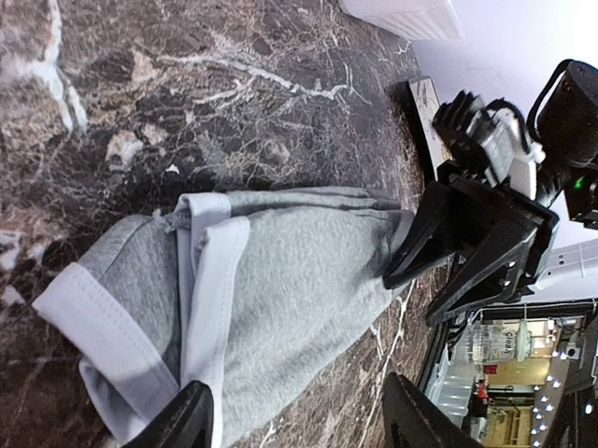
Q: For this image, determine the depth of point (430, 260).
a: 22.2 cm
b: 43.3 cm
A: a
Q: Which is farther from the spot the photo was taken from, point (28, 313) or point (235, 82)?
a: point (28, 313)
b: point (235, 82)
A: b
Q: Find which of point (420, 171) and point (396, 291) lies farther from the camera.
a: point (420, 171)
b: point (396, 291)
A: a
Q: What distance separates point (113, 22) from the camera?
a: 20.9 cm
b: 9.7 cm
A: b
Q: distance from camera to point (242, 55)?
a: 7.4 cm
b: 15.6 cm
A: b
